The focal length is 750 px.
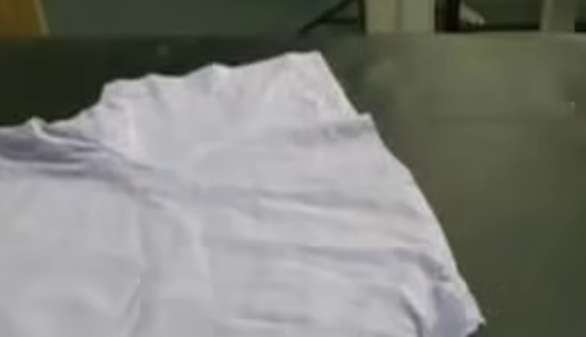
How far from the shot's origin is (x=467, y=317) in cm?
29.3

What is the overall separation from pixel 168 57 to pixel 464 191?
257 mm

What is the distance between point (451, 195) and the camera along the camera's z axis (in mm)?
386

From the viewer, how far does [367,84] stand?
0.494 m

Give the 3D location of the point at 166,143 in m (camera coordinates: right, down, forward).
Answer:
(-0.075, -0.014, 0.444)

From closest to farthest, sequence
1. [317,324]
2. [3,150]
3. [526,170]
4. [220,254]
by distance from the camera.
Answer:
[317,324] → [220,254] → [526,170] → [3,150]

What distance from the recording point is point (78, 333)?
31.3 cm

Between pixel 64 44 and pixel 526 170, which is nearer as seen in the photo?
pixel 526 170

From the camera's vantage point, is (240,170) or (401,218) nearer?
(401,218)

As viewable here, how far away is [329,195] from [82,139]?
155 mm

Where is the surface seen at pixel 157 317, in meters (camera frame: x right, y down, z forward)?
(-0.059, 0.065, 0.317)

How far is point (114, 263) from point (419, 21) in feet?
3.295

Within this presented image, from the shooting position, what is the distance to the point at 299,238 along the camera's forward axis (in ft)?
1.185

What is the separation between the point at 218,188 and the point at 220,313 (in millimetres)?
97

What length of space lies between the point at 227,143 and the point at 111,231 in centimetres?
9.8

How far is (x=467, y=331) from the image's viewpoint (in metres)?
0.291

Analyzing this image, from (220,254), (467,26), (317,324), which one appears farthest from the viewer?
(467,26)

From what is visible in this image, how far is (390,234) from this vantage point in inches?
14.09

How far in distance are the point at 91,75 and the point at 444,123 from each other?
0.825 feet

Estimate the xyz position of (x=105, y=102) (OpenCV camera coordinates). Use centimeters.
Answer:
(-11.9, -4.1, 47.9)

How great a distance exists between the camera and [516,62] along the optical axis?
0.508 m

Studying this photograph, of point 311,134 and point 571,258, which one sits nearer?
point 571,258

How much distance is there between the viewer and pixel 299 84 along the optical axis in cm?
49.9
